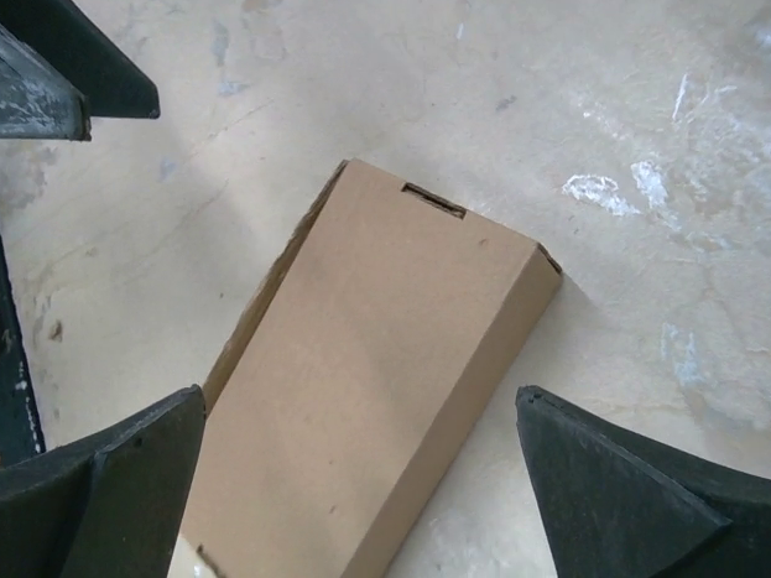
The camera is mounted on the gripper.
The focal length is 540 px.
camera depth of the box seen at (399, 302)	20.7cm
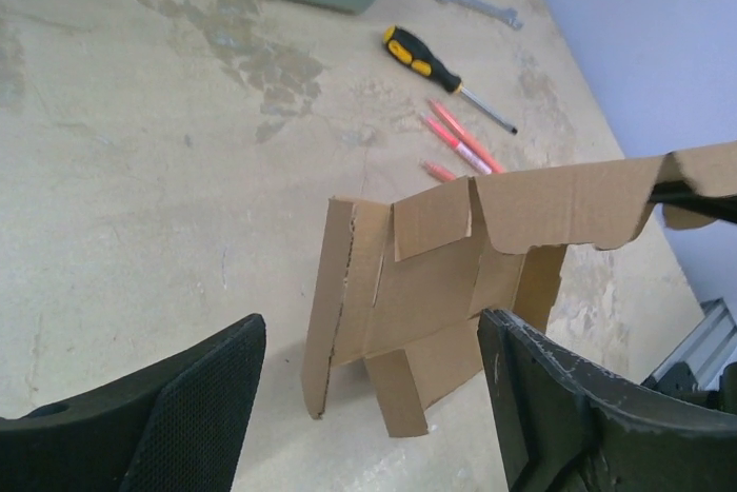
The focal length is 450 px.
camera depth of the screwdriver seen at (404, 44)	47.0cm
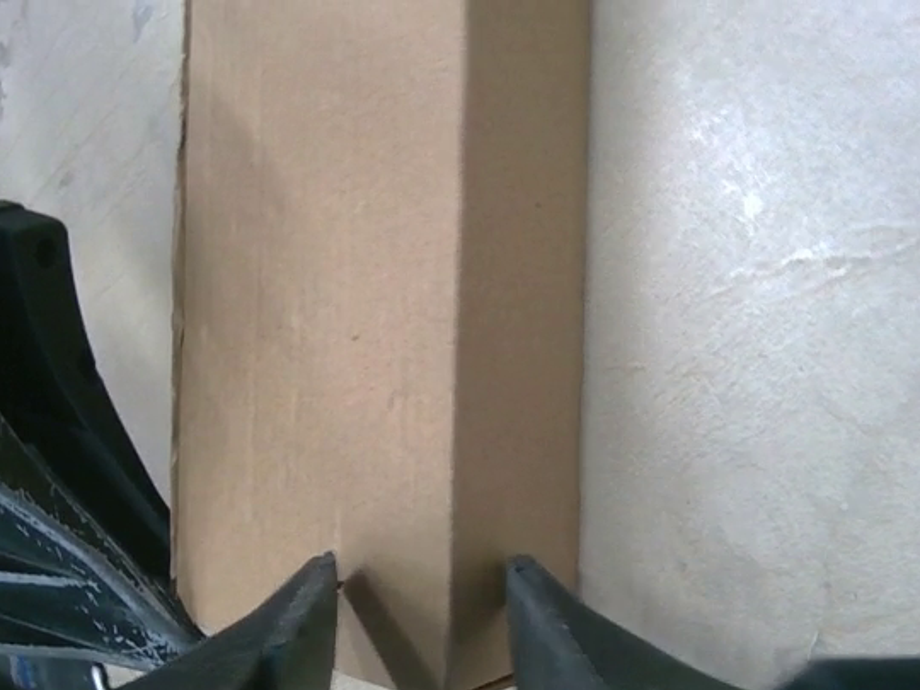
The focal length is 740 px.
camera depth of the box seen at (380, 288)	15.0cm
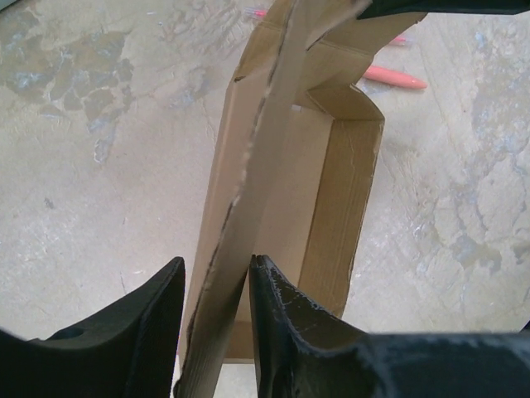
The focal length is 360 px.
camera depth of the box seen at (301, 128)	28.3cm
